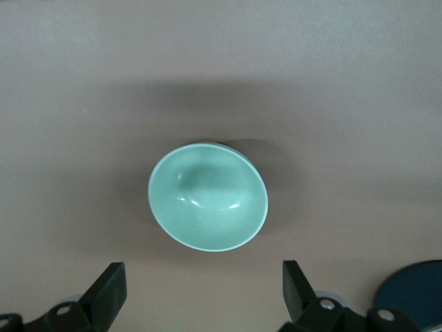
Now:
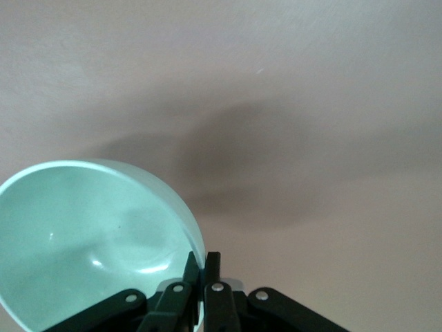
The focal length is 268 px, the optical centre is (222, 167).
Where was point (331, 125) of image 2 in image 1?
[130, 160]
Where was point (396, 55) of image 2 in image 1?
[169, 129]
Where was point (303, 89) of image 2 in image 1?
[112, 132]
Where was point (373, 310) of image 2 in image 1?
[161, 301]
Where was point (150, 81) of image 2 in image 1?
[16, 95]
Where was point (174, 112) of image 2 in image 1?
[30, 120]
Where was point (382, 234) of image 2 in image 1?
[165, 246]
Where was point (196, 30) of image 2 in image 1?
[47, 73]
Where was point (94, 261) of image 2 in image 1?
out of view
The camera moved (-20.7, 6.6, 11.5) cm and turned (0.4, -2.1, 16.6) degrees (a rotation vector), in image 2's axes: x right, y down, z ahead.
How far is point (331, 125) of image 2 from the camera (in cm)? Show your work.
Same point in image 1: (130, 160)
Lens distortion: small
Without the rotation = (130, 160) rotated by (-0.4, 2.1, -16.6) degrees = (143, 187)
Parallax in x = 143 - 331 = -188 px
Pixels from centre = 143 - 222 = -79 px
Depth = (focal length × move right - pixels from centre × move ahead) / parallax = (268 × (-20.7) - (-79) × 11.5) / (-188) = (-5547.6 - (-908.5)) / (-188) = -4639.1 / (-188) = 24.7 cm
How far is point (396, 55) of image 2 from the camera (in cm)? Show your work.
Same point in image 1: (169, 129)
Lens distortion: small
Without the rotation = (169, 129) rotated by (-0.4, 2.1, -16.6) degrees = (171, 146)
Parallax in x = 171 - 396 = -225 px
Pixels from centre = 171 - 222 = -51 px
Depth = (focal length × move right - pixels from centre × move ahead) / parallax = (268 × (-20.7) - (-51) × 11.5) / (-225) = (-5547.6 - (-586.5)) / (-225) = -4961.1 / (-225) = 22.0 cm
